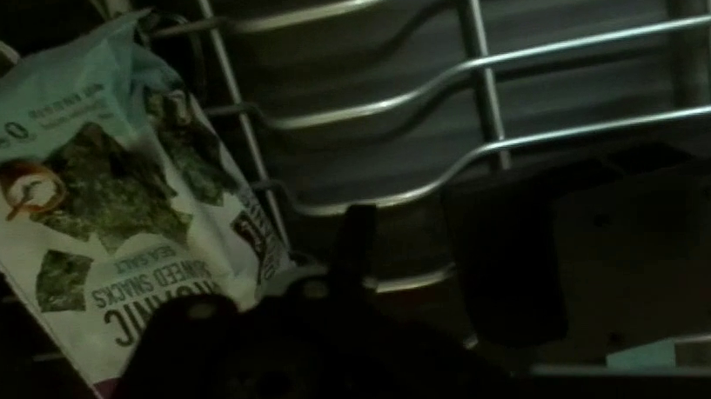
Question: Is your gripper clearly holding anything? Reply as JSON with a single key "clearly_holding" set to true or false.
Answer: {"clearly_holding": false}

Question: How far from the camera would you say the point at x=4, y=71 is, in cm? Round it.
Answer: 23

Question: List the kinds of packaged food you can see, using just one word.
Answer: Seaweed

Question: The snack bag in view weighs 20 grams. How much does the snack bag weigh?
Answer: The snack bag weighs 20 grams.

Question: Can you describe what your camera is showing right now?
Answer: In a dim scene, a bag of organic seaweed snacks appears upside down beside a metal wire rack, with dark gripper parts in the foreground.

